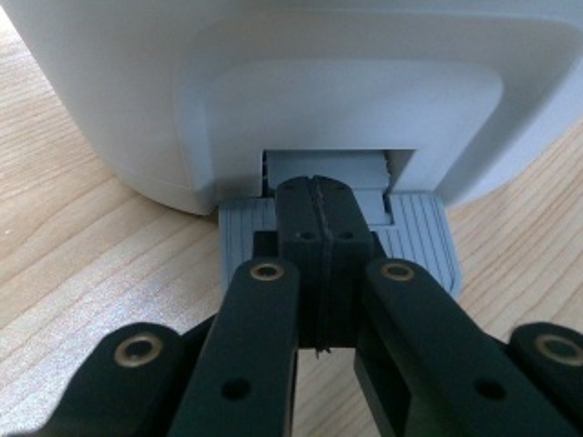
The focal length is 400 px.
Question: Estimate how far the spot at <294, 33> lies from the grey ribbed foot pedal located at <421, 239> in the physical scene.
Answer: The grey ribbed foot pedal located at <421, 239> and the spot at <294, 33> are 6 centimetres apart.

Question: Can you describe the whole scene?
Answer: A black jointed gripper reaches up from the bottom of the photo towards a smooth, pale plastic object. A grey ribbed piece sticks out from a slot at the object's base, and the gripper's fingertips are over it. Everything sits on a surface with a light wood grain.

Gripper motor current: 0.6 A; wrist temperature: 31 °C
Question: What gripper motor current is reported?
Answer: 0.6 A

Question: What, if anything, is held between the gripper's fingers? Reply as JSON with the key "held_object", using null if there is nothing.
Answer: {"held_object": null}

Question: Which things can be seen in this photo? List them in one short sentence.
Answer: A black gripper, a pale plastic object with a grey ribbed tab, and a light wood-grain surface are in view.

